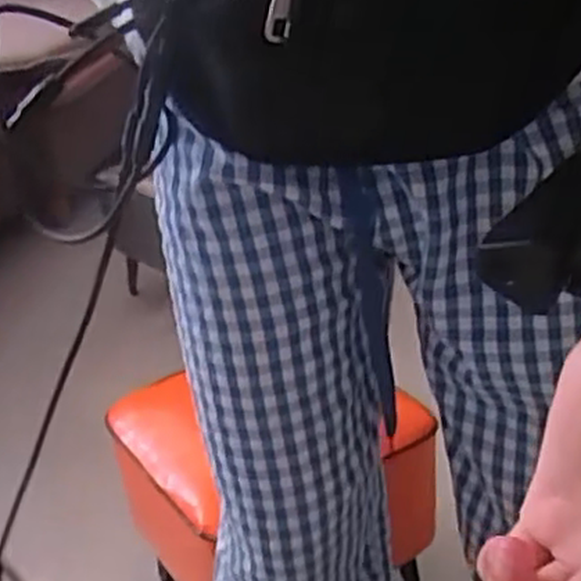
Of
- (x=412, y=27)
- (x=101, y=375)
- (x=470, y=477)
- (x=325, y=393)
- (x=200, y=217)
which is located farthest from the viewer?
(x=101, y=375)

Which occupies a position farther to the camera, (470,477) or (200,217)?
(470,477)

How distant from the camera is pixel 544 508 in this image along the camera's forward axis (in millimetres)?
283

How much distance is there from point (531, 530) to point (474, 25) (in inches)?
8.85

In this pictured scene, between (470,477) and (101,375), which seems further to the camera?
(101,375)

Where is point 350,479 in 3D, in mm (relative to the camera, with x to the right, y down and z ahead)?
(38, 121, 547)

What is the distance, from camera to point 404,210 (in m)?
0.478

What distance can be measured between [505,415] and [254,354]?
16.5 centimetres

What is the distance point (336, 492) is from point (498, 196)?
21.0 centimetres

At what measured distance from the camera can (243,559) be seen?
566 mm

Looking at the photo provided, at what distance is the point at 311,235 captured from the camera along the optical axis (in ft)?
1.581

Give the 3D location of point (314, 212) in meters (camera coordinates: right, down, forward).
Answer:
(0.013, -0.042, 0.466)

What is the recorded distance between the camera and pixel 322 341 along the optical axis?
1.667 feet

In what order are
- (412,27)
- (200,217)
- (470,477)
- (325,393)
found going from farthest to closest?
(470,477), (325,393), (200,217), (412,27)

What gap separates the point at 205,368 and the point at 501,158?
0.685ft

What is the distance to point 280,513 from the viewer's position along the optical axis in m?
0.532

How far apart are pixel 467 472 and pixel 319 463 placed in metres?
0.121

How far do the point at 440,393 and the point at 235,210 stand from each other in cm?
19.5

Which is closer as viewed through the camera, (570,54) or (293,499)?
(570,54)

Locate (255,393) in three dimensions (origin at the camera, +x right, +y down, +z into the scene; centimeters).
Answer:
(-2.1, 6.1, 50.7)

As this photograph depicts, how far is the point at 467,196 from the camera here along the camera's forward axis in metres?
0.475

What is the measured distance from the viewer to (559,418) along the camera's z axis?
0.283m

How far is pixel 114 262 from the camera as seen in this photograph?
5.875 ft
